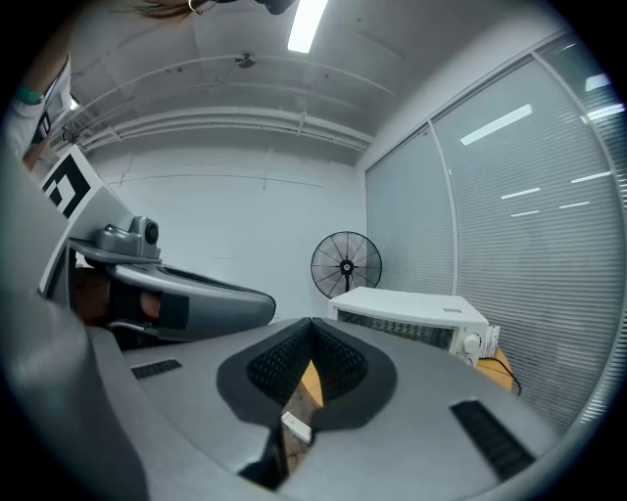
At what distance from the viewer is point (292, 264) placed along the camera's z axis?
1839 mm

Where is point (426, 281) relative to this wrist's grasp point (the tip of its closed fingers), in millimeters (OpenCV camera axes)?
(892, 215, 892)

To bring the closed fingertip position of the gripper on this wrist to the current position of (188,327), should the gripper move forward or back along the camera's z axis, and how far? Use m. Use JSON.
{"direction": "back", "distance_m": 0.047}

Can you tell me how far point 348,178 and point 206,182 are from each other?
2023 mm

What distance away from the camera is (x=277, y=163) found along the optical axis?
185.2 centimetres

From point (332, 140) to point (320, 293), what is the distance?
2069 mm

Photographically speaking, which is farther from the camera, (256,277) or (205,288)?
(256,277)

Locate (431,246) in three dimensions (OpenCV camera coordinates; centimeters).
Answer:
(90.7, -1.3, 98.0)

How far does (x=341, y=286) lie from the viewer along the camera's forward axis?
1636mm

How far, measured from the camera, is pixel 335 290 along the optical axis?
161.6 cm

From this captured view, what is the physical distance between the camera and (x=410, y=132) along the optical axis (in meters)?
1.054

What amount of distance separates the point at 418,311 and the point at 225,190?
2133mm

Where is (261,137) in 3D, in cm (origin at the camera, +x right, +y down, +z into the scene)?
(-79.1, -161.0, 178.2)

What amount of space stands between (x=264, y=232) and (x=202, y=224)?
794 mm

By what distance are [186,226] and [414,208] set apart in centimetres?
251.1

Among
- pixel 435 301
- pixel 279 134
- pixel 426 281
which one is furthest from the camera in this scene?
pixel 279 134

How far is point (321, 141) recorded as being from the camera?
2.061 m

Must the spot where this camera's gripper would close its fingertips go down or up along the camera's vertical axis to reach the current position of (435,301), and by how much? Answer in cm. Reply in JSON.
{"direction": "down", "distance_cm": 11.3}

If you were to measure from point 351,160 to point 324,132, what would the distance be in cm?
73.6

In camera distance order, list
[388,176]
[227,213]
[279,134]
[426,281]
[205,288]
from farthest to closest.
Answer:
[279,134], [227,213], [388,176], [426,281], [205,288]

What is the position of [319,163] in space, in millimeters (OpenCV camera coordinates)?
(66, -1257, 2031)

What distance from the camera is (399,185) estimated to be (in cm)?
131.8

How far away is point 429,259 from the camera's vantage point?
992mm

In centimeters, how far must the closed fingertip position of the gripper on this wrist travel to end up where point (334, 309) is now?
34.6

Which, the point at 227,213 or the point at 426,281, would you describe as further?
the point at 227,213

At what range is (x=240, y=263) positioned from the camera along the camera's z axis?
5.472ft
